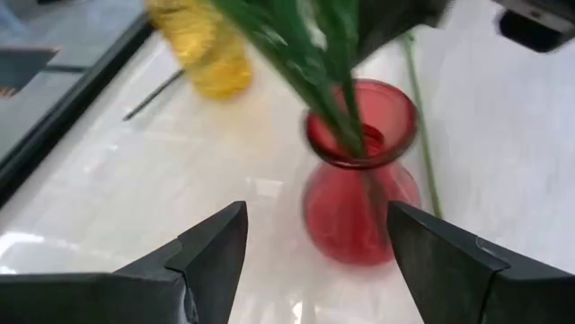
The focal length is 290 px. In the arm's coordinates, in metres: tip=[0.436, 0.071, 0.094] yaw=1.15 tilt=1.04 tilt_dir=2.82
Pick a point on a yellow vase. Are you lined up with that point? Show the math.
Yellow vase: at (207, 43)
Where the gripper would land if lowered vertically: (332, 289)
Gap right in the image ~ -0.083 m
Gap up in the image ~ 0.176 m
Image right, in the arm's axes = (cos(yaw), sin(yaw)) = (cos(1.15), sin(1.15)) = (0.408, 0.913)
Image up, in the arm's axes = (-sin(yaw), cos(yaw)) = (-0.913, 0.408)
Move = gap right * image right + gap up * image up = -0.083 * (0.408, 0.913) + 0.176 * (-0.913, 0.408) = (-0.195, -0.004) m
Goal = tip + move = (0.436, 0.071) + (-0.195, -0.004) = (0.241, 0.067) m
Length of the move = sqrt((-0.195)**2 + (-0.004)**2) = 0.195 m
Lined up (within 0.02 m)? 0.195 >= 0.02, so no
